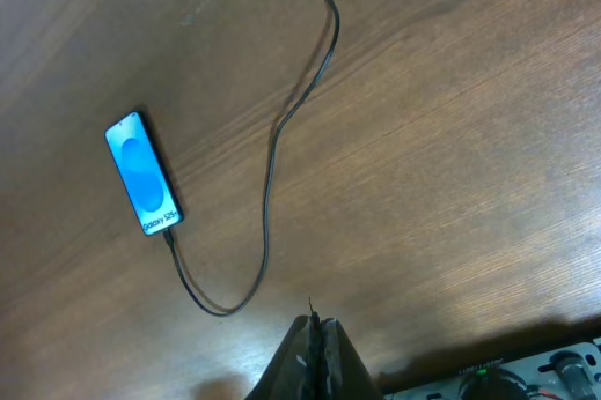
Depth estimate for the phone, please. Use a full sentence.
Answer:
From where the picture was taken, the phone is about 19.7 in away.
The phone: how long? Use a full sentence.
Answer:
In the real world, the longest dimension of the phone is about 6.2 in.
